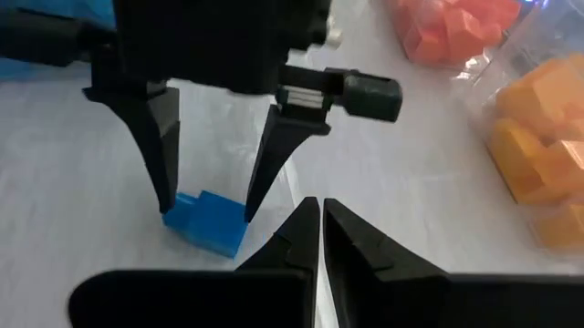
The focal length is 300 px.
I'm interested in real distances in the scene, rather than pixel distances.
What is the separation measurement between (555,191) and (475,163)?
0.241 ft

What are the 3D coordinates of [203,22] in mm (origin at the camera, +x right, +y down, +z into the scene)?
(-25, -41, 85)

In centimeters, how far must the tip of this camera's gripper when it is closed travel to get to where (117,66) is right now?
11.1

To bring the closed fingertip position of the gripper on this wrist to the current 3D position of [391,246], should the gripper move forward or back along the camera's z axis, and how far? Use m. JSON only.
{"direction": "back", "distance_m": 0.041}

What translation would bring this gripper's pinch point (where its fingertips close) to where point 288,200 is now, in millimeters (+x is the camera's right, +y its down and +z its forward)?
(-12, 14, 149)

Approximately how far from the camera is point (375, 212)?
0.269m

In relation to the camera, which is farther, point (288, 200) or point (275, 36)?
point (288, 200)

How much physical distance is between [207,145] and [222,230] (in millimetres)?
97

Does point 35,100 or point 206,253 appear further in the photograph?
point 35,100

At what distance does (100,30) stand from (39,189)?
161 millimetres

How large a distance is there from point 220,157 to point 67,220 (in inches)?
4.86

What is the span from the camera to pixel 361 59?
0.389 m

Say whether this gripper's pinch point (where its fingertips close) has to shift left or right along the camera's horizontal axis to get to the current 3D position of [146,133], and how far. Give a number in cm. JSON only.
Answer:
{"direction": "left", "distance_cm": 8.4}

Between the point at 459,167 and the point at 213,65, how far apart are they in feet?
1.017

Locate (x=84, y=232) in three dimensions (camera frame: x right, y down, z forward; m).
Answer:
(-0.149, 0.050, 0.212)

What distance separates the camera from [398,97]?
5.78 inches

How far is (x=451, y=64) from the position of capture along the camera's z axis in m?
0.402

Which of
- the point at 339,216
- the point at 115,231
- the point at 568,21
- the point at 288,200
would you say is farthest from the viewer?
the point at 568,21

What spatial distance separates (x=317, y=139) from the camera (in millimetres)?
302

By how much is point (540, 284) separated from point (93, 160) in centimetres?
28.5

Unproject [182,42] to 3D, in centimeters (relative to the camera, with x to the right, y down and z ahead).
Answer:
(-3.3, -3.7, 9.0)

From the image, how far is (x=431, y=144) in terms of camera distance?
0.330 m

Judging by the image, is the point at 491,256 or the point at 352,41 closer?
the point at 491,256

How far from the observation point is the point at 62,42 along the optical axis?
0.122 metres

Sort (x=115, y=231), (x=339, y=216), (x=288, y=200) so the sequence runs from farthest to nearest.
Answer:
(x=288, y=200) → (x=115, y=231) → (x=339, y=216)

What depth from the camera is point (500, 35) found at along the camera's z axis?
348 mm

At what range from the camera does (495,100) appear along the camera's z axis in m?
0.338
